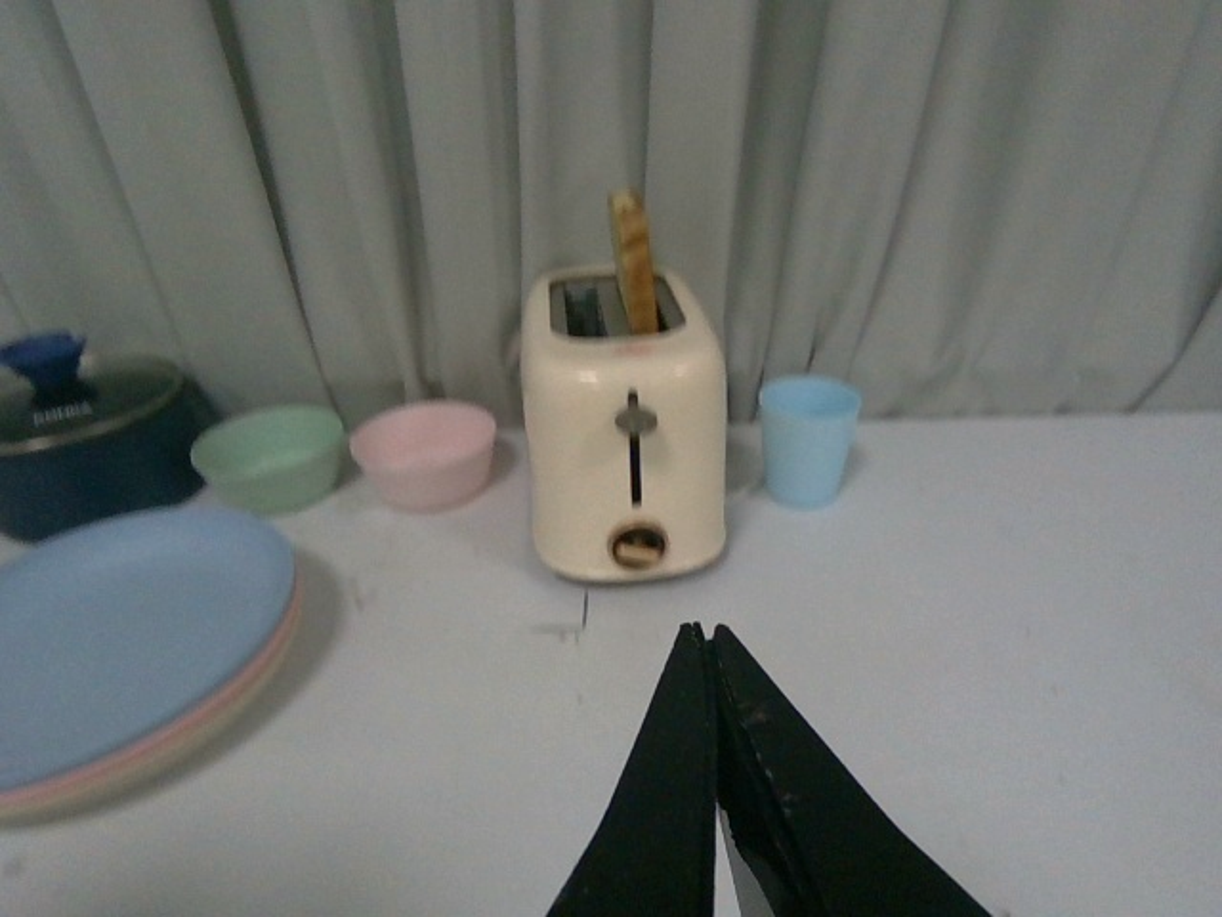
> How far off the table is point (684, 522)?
It's 5.3 centimeters up.
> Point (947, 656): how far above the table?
Its height is 0.0 centimeters.
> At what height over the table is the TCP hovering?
The tips are 26.2 centimeters up.
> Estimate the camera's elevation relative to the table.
It's 33.2 centimeters up.
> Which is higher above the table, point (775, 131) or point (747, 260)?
It's point (775, 131).
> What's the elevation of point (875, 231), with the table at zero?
Its height is 18.6 centimeters.
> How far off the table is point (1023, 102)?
Its height is 27.7 centimeters.
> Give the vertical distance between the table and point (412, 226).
It's 19.6 centimeters up.
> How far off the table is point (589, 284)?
It's 15.4 centimeters up.
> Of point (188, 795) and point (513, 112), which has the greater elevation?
It's point (513, 112).
